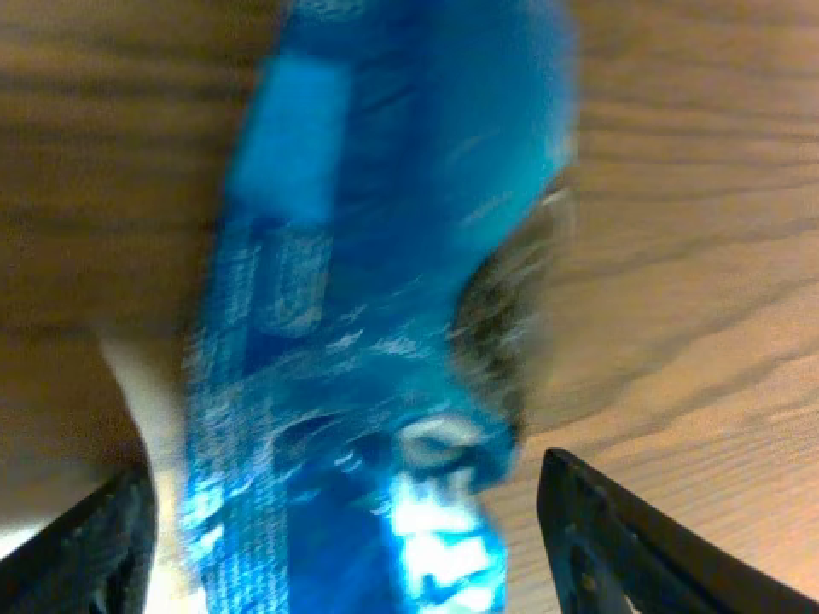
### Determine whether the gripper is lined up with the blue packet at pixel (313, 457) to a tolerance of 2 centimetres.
Yes

